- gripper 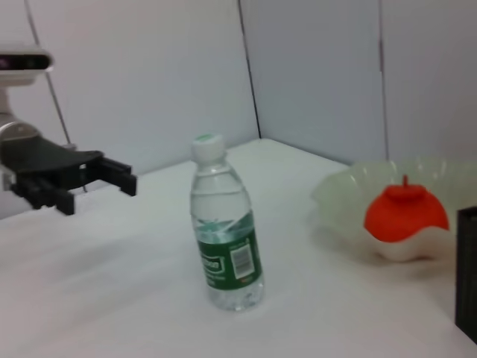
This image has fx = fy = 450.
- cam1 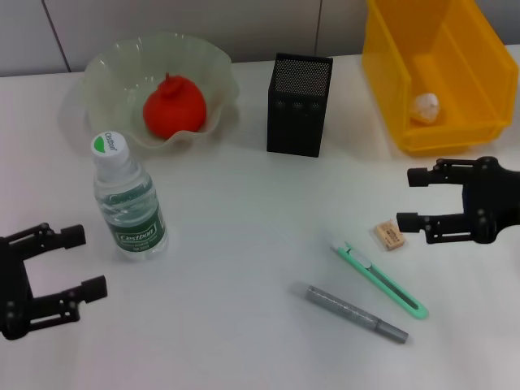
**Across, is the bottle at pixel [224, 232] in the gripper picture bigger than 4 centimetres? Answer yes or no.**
yes

